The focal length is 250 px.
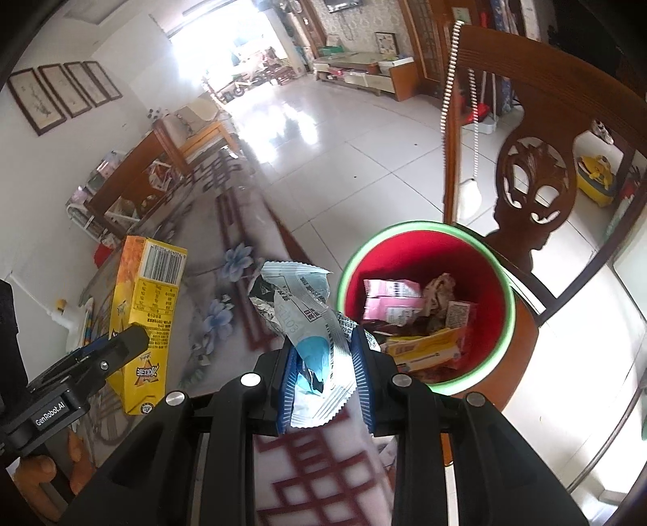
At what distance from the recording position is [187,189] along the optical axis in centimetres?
57.5

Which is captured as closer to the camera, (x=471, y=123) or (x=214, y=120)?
(x=471, y=123)

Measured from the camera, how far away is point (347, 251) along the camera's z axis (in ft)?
3.990

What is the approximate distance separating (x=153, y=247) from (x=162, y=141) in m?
0.681

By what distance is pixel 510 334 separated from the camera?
8.95 inches

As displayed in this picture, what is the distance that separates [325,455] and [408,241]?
309 mm

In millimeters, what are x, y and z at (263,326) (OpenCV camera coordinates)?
(-69, 60, 270)

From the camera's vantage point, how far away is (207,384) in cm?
25.8

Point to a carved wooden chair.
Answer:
(534, 182)

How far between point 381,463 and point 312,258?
1.131m

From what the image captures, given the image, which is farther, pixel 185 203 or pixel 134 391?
pixel 185 203

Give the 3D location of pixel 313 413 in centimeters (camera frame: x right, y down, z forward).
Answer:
(-0.5, 6.9, 10.9)

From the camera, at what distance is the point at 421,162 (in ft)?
4.478

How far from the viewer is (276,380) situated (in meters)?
0.078

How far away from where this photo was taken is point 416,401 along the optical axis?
0.065m

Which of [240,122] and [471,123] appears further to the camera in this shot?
[240,122]

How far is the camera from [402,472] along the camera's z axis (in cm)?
4.3

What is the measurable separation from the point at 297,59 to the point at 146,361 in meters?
5.125
